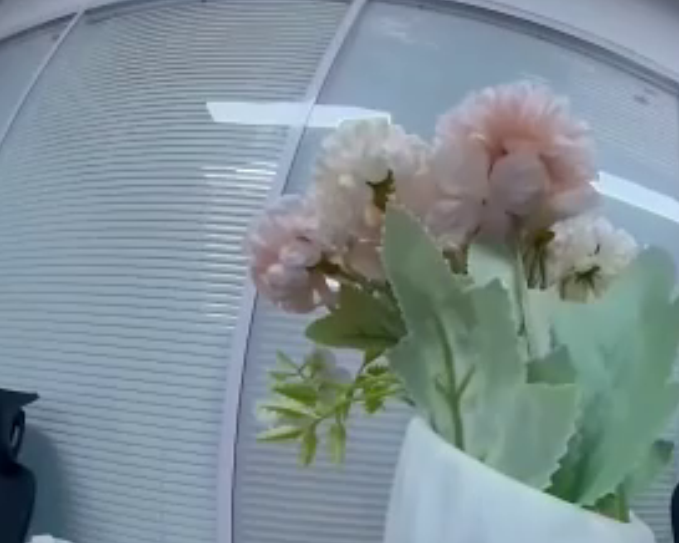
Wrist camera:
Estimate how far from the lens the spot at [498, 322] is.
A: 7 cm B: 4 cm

A

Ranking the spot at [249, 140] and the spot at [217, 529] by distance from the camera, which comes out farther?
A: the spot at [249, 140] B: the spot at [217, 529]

A

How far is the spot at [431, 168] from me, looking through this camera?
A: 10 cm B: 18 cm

A

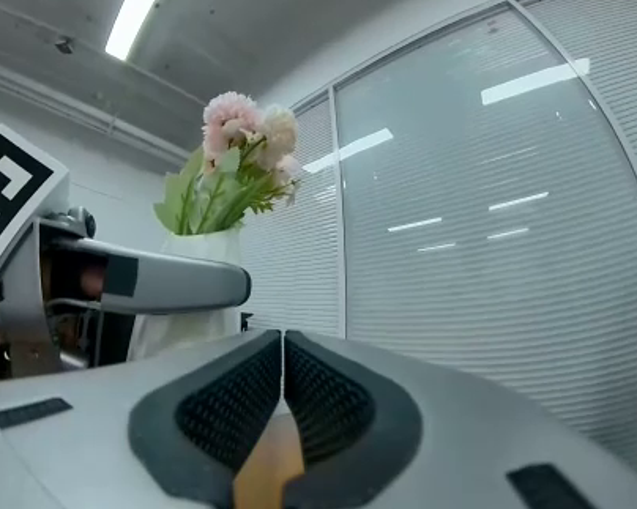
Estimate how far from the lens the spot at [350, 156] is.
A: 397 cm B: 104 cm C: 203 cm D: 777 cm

B

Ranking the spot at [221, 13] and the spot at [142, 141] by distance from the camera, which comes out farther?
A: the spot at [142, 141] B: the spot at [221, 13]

A

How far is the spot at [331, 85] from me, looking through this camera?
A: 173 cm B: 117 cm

B

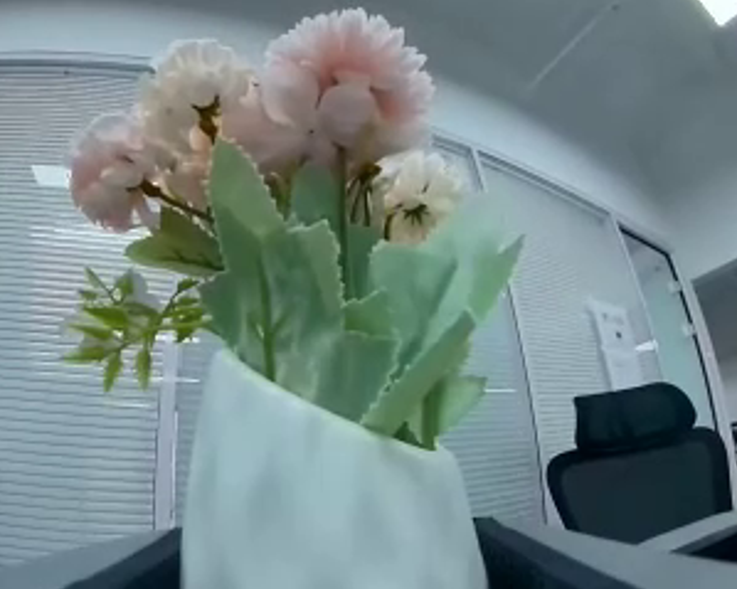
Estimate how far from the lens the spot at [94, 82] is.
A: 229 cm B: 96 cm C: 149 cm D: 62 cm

B

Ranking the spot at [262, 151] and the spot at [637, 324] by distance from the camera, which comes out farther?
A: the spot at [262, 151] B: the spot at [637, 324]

B

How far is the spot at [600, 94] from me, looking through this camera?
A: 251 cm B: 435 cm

A

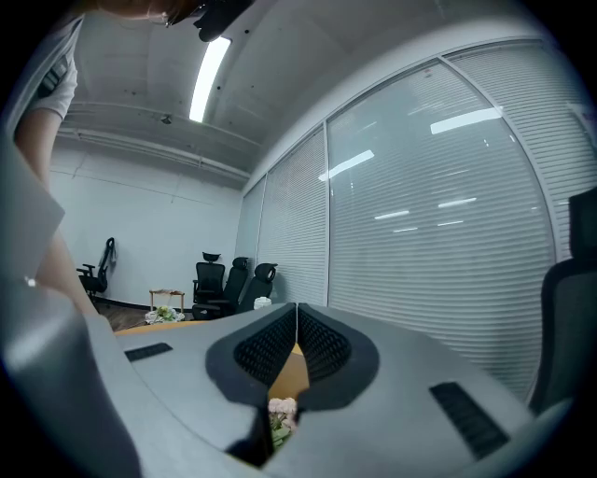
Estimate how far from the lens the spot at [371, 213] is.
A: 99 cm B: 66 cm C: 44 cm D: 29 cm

B

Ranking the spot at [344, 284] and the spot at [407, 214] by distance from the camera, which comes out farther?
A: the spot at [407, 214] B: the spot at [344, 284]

B

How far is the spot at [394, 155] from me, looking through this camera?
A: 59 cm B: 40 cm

A

